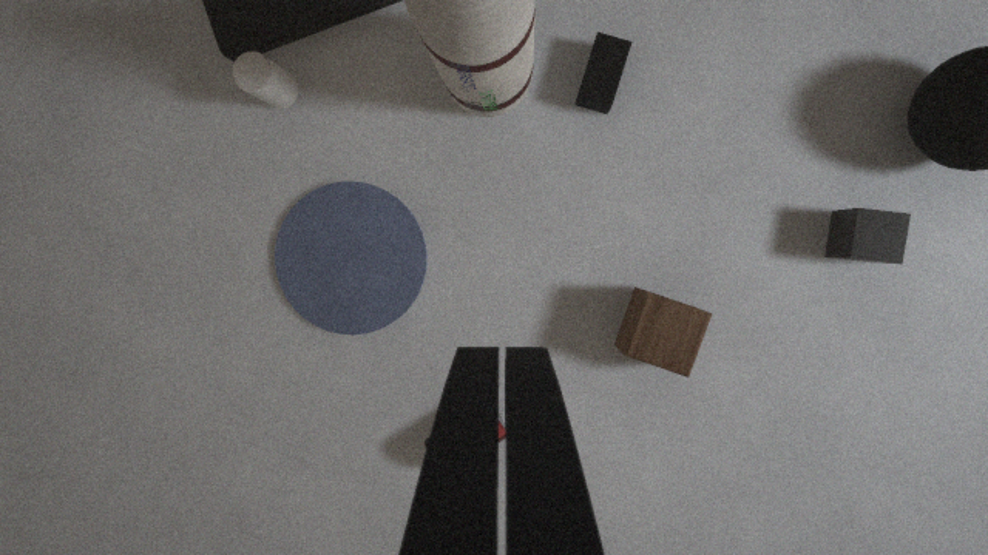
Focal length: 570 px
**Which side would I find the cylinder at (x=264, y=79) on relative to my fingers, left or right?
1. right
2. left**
2

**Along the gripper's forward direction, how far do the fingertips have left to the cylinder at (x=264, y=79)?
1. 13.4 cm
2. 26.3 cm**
2

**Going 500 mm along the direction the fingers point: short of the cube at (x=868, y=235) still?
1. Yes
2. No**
2

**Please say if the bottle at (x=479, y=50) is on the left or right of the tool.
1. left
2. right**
1

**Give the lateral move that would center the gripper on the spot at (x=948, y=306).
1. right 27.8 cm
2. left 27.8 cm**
1

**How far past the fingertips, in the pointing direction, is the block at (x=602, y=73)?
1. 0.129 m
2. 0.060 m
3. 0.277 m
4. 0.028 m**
3

